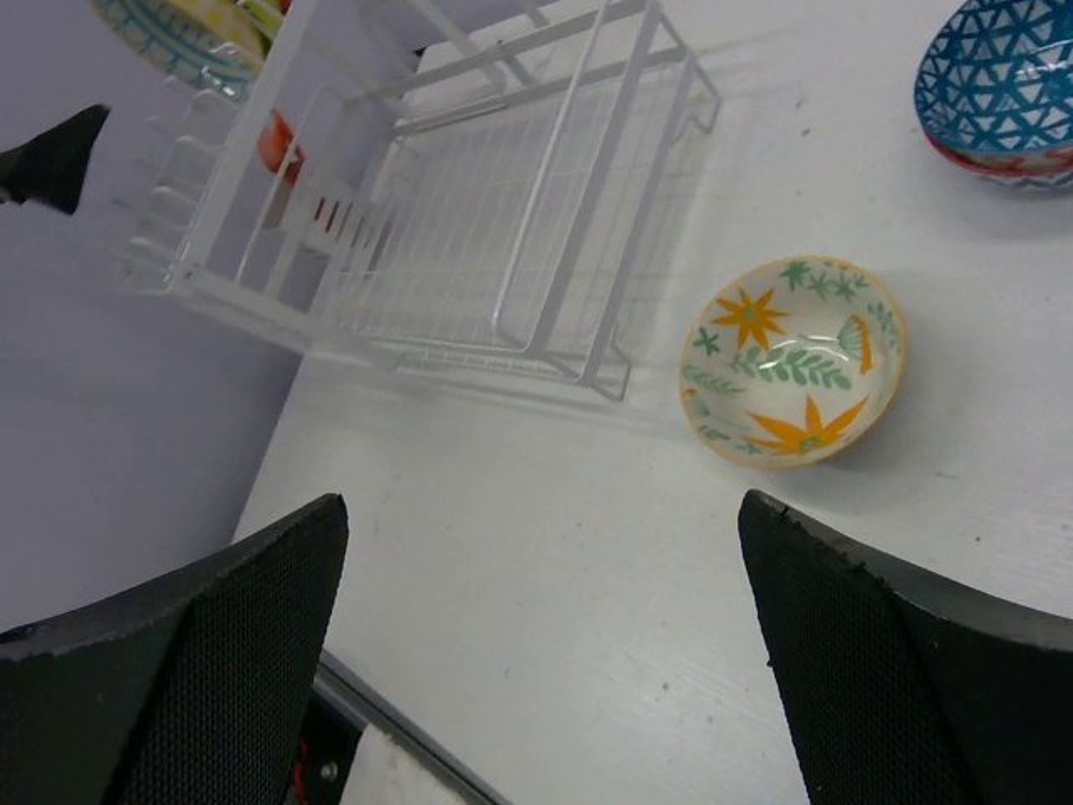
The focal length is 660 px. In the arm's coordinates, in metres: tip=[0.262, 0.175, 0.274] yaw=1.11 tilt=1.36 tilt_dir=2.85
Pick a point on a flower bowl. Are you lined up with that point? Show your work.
Flower bowl: pixel (792, 364)
Spot straight below the gripper: (871, 613)
Offset right in the image: about -0.014 m
Offset up in the image: about 0.144 m
Image right, in the arm's axes = (cos(yaw), sin(yaw)) = (cos(1.11), sin(1.11)) = (0.445, 0.896)
Image up, in the arm's axes = (-sin(yaw), cos(yaw)) = (-0.896, 0.445)
Move = offset right * image right + offset up * image up = -0.014 * (0.445, 0.896) + 0.144 * (-0.896, 0.445) = (-0.135, 0.052) m
Target = tip + move = (0.262, 0.175) + (-0.135, 0.052) = (0.127, 0.227) m
Length of the move = sqrt((-0.135)^2 + 0.052^2) = 0.145 m
Lined up (within 0.02 m)? 0.145 >= 0.02, so no
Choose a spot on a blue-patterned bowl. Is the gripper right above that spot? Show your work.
Blue-patterned bowl: pixel (993, 93)
Spot straight below the gripper: (871, 613)
Offset right in the image: about 0.120 m
Offset up in the image: about 0.254 m
Image right, in the arm's axes = (cos(yaw), sin(yaw)) = (cos(1.11), sin(1.11)) = (0.445, 0.896)
Image up, in the arm's axes = (-sin(yaw), cos(yaw)) = (-0.896, 0.445)
Move = offset right * image right + offset up * image up = 0.120 * (0.445, 0.896) + 0.254 * (-0.896, 0.445) = (-0.174, 0.221) m
Target = tip + move = (0.262, 0.175) + (-0.174, 0.221) = (0.088, 0.396) m
Length of the move = sqrt((-0.174)^2 + 0.221^2) = 0.281 m
Lined up (within 0.02 m)? 0.281 >= 0.02, so no
